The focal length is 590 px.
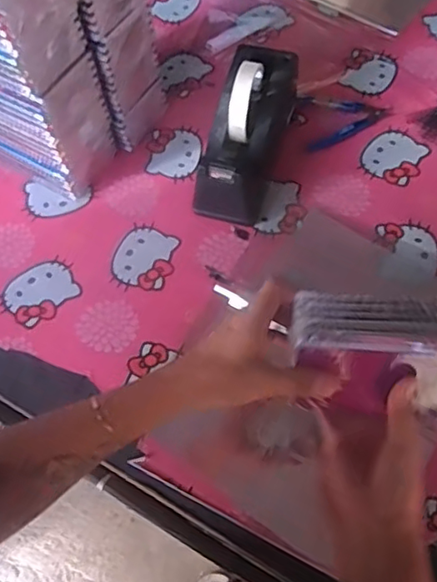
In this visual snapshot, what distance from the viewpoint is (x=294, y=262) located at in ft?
2.225

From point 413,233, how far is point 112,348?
1.211 ft

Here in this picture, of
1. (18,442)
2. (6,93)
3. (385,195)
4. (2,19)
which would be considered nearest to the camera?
(18,442)

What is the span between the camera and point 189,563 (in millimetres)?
1365

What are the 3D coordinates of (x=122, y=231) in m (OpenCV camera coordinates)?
(-0.116, -0.072, 0.712)

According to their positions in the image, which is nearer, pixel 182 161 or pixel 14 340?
pixel 14 340

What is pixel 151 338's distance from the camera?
0.644 meters

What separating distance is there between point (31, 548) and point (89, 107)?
1122 mm

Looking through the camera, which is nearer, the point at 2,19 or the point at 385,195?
the point at 2,19

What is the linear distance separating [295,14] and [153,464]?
684 mm

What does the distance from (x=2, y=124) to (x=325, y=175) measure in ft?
1.255

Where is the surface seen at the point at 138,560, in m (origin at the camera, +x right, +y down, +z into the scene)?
(-0.185, 0.628, 1.378)

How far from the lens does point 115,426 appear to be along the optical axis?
450mm

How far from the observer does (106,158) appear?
2.472 feet

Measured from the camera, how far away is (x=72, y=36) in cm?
59.0

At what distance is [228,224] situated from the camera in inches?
27.72

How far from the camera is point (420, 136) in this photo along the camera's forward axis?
75.2 cm

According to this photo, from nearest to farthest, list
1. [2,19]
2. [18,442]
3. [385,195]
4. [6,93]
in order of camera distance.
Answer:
[18,442] < [2,19] < [6,93] < [385,195]

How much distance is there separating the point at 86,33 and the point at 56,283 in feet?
0.894

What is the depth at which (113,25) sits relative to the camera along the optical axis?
0.629 m

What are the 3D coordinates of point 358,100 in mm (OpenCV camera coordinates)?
(188, -256, 788)

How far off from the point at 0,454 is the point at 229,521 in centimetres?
23.8

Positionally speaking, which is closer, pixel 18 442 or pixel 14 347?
pixel 18 442
